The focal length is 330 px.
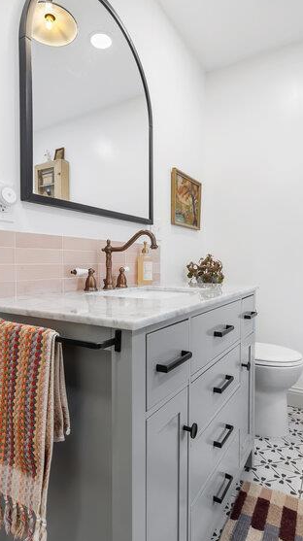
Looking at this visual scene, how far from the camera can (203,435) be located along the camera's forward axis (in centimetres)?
103

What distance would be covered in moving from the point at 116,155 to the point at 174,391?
1214mm

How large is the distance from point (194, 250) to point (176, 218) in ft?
1.36

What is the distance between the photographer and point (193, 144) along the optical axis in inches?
100

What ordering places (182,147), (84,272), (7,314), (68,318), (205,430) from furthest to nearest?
(182,147)
(84,272)
(205,430)
(7,314)
(68,318)

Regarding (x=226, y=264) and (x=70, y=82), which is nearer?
(x=70, y=82)

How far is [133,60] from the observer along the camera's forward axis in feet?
5.71

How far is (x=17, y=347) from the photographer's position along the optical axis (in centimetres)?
74

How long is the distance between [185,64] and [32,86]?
1.59 metres

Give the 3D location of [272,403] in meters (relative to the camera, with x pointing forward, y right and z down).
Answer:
(1.95, 0.73, 0.81)

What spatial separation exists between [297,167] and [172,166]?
936 millimetres

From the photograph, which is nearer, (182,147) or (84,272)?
(84,272)

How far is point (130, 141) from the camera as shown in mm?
1750

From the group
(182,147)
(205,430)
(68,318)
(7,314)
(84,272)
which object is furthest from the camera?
(182,147)

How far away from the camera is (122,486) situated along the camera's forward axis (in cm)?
67

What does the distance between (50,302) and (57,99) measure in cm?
82

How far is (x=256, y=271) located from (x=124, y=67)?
163 centimetres

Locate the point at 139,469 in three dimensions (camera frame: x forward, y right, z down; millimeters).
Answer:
(685, -26, 430)

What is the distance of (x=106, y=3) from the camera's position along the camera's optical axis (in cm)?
154

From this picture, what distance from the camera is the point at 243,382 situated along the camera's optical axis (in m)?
1.50

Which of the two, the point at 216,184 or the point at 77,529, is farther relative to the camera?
the point at 216,184

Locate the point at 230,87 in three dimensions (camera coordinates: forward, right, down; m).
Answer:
(2.66, 0.62, -1.43)

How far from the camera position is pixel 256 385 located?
1.93 meters
